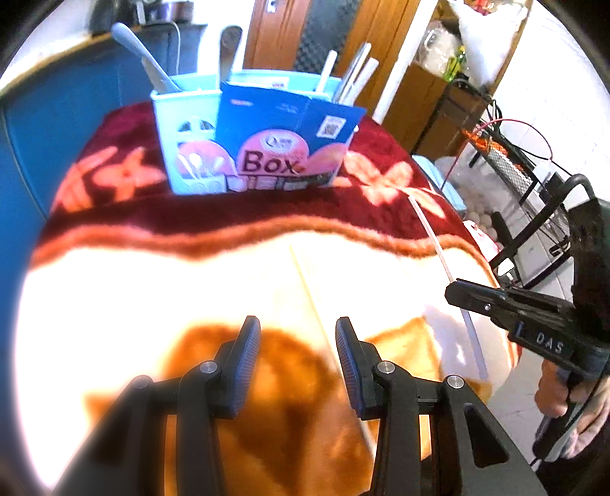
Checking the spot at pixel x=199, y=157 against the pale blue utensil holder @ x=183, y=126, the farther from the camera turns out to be the spot at pixel x=199, y=157.
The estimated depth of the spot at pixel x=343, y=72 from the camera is 1044 millimetres.
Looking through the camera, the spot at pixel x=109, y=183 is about 204 millimetres away.
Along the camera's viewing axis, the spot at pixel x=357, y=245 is 218 millimetres out.
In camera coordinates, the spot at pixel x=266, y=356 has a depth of 147 millimetres.
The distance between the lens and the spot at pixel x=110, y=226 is 168 millimetres.
